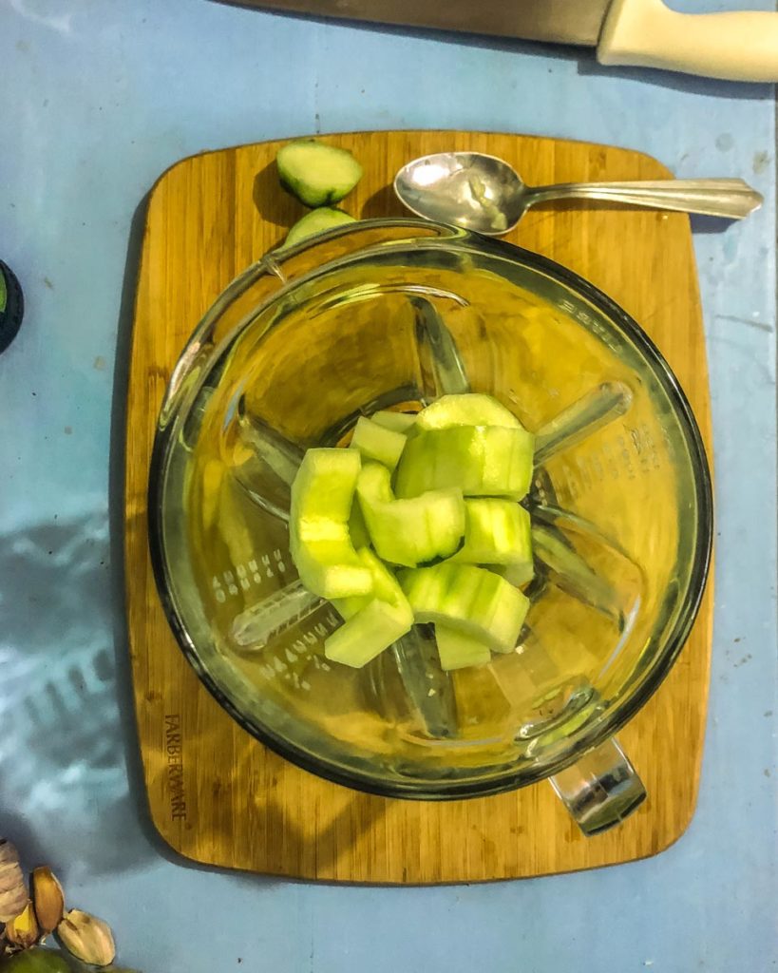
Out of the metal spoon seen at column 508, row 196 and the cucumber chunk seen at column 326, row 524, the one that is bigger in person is the metal spoon.
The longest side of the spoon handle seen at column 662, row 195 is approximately 4 inches.
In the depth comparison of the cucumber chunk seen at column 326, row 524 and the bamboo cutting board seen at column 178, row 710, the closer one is the cucumber chunk.
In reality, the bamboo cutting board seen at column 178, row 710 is 11 inches wide.
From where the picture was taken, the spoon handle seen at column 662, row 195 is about 24 inches away.
